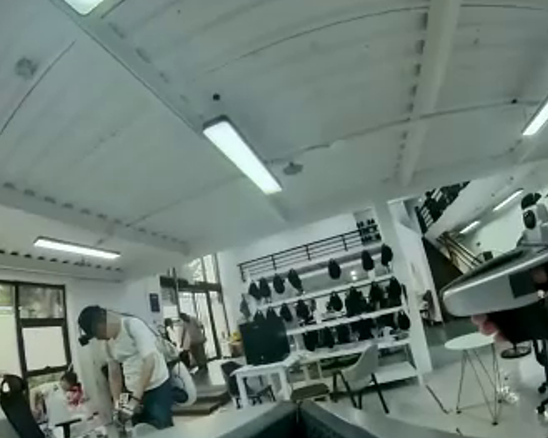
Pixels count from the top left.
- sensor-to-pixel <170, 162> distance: 2.47 m.
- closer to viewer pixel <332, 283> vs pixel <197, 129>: Pixel <197, 129>.
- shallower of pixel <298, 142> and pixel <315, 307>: Pixel <298, 142>.
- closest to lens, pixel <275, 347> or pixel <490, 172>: Pixel <275, 347>.
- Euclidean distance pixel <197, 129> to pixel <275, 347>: 2.28 m.
